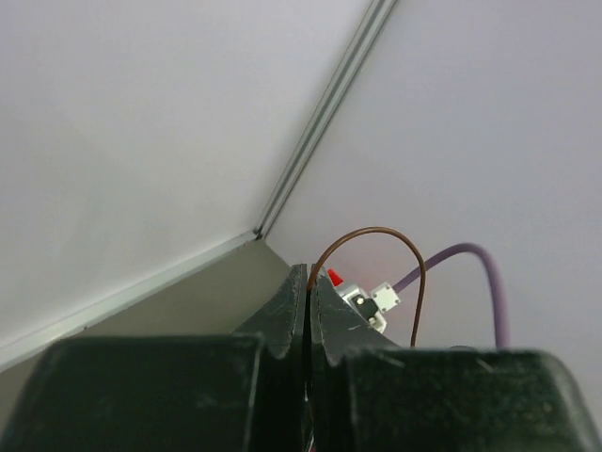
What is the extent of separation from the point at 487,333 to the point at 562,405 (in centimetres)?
72.3

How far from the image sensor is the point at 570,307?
0.575m

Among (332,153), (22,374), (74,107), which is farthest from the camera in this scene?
(332,153)

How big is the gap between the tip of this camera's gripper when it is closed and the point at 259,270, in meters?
0.638

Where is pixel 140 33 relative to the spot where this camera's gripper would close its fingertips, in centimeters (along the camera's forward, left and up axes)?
(19.0, 15.5, 19.9)

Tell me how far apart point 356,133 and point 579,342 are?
0.509m

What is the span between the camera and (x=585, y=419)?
0.030 m

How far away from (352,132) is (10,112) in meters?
0.521

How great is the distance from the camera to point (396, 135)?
65.0 centimetres

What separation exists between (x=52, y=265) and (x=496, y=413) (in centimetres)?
53.9

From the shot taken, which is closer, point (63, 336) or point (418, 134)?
point (63, 336)

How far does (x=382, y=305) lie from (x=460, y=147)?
0.379 meters

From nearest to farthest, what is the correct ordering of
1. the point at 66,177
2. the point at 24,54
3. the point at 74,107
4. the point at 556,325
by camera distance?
the point at 24,54 → the point at 74,107 → the point at 66,177 → the point at 556,325

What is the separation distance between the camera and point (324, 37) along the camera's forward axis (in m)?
0.565

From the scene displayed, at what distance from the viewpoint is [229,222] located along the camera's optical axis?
0.757 m

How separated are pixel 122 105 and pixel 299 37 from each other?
272 mm

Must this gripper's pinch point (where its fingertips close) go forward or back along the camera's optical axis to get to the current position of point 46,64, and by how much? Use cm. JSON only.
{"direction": "forward", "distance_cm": 14.7}

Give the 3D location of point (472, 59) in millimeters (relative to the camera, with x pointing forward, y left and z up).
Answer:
(551, -252, 252)

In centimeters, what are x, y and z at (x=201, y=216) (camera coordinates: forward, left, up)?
(65.3, 18.5, 1.8)

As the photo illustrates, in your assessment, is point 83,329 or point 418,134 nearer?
point 83,329

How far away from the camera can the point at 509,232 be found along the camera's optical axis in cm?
59.3

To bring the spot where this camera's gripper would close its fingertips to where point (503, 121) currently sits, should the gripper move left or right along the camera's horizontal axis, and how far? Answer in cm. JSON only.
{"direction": "right", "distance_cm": 29.9}

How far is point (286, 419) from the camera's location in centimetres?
6.0

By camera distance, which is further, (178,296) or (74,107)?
(178,296)

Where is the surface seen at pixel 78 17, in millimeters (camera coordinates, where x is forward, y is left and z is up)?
(291, 182, 167)

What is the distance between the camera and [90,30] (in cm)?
30.4

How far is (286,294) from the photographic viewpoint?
0.353 ft
